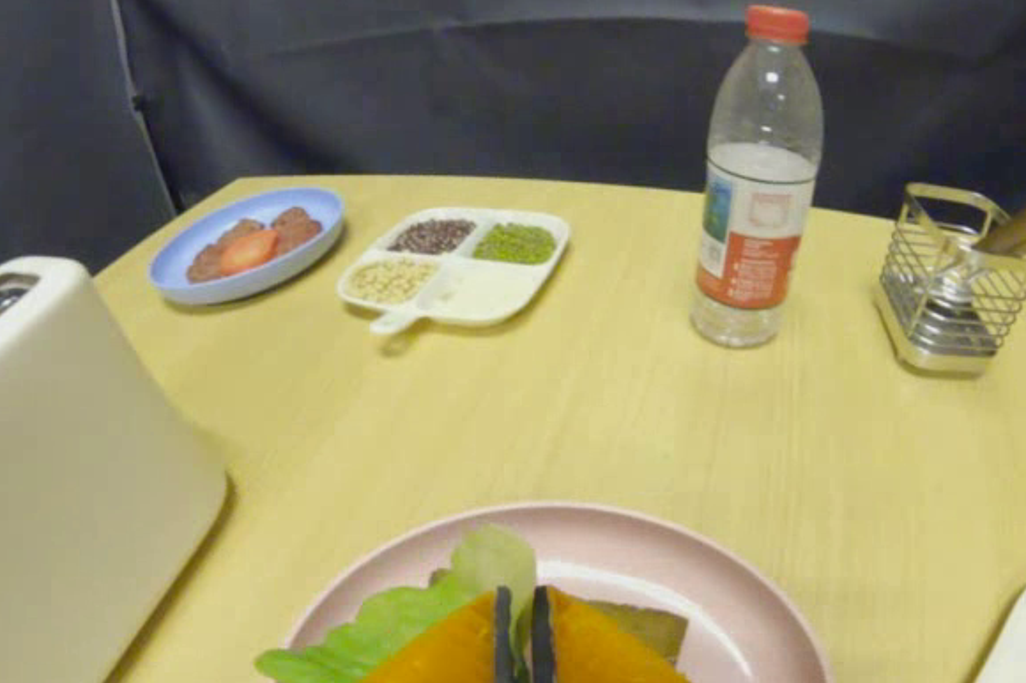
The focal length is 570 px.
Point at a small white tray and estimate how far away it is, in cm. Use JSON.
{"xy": [473, 294], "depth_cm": 40.4}
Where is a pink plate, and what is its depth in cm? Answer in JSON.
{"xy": [623, 554], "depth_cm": 22.5}
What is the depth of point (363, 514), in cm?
27.0
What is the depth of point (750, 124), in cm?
26.4
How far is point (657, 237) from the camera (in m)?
0.492
